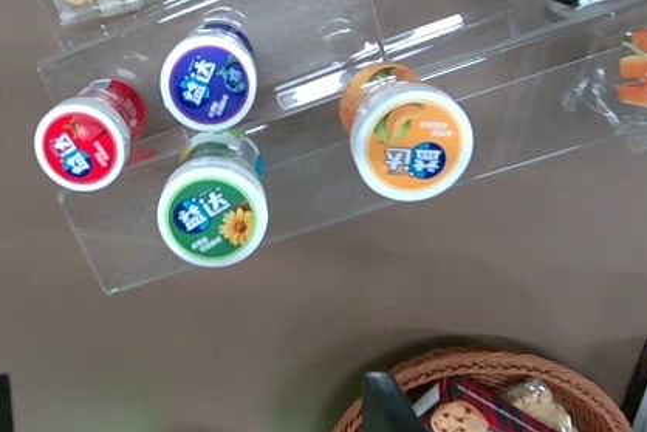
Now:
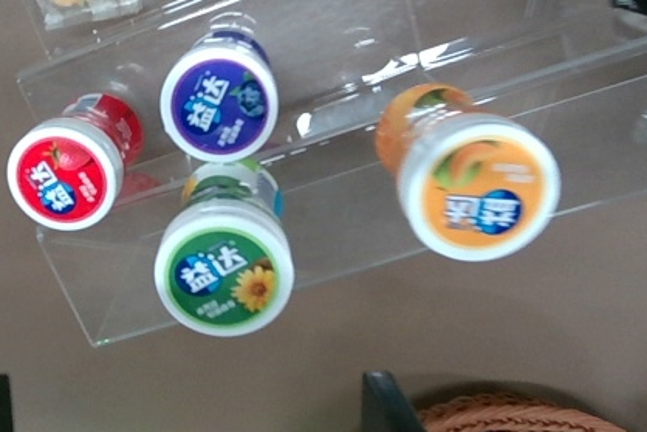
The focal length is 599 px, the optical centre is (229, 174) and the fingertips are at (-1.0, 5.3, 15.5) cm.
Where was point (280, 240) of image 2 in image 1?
[257, 188]
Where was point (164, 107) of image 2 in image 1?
[163, 86]
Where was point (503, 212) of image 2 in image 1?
[430, 160]
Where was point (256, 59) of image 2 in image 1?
[239, 45]
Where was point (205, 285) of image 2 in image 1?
[197, 224]
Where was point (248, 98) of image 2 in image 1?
[232, 77]
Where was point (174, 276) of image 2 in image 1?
[172, 217]
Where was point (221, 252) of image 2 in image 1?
[209, 197]
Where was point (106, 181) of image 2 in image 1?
[116, 149]
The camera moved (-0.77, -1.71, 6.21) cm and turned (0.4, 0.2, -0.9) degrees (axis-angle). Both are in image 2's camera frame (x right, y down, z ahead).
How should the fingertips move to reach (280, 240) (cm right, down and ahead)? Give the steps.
Same point in image 1: (257, 188)
Lens distortion: small
Without the rotation = (257, 188) rotated by (-0.4, -0.2, 0.9) degrees = (255, 193)
Parallax in y = 193 − 240 = -47 px
Pixels from centre = 193 − 174 = 19 px
Depth = (focal length × move down − pixels from centre × move ahead) ÷ parallax = (599 × (-1.71) − 19 × 6.21) ÷ (-47) = (-1024.29 − 117.99) ÷ (-47) = -1142.28 ÷ (-47) = 24.3 cm
Right of the camera = (x − centre x) × depth ÷ focal length = (280 − 229) × 24.3 ÷ 599 = 2.1 cm
Down from the camera = (y − centre y) × depth ÷ focal length = (240 − 174) × 24.3 ÷ 599 = 2.7 cm
Offset = (right, down, depth) − fingertips = (2.1, 2.7, 24.3) − (-1.0, 5.3, 15.5) = (3.1, -2.6, 8.8) cm
Between the fingers? no
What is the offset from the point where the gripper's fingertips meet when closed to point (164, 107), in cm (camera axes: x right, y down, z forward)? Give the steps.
Same point in image 1: (163, 86)
Lens distortion: small
Without the rotation = (163, 86) rotated by (-0.4, -0.2, 0.9) degrees = (162, 89)
Parallax in y = 89 − 107 = -18 px
Pixels from centre = 89 − 174 = -85 px
Depth = (focal length × move down − pixels from centre × move ahead) ÷ parallax = (599 × (-1.71) − (-85) × 6.21) ÷ (-18) = (-1024.29 − (-527.85)) ÷ (-18) = -496.44 ÷ (-18) = 27.6 cm
Right of the camera = (x − centre x) × depth ÷ focal length = (164 − 229) × 27.6 ÷ 599 = -3.0 cm
Down from the camera = (y − centre y) × depth ÷ focal length = (107 − 174) × 27.6 ÷ 599 = -3.1 cm
Offset = (right, down, depth) − fingertips = (-3.0, -3.1, 27.6) − (-1.0, 5.3, 15.5) = (-2.0, -8.4, 12.1) cm
Between the fingers? no
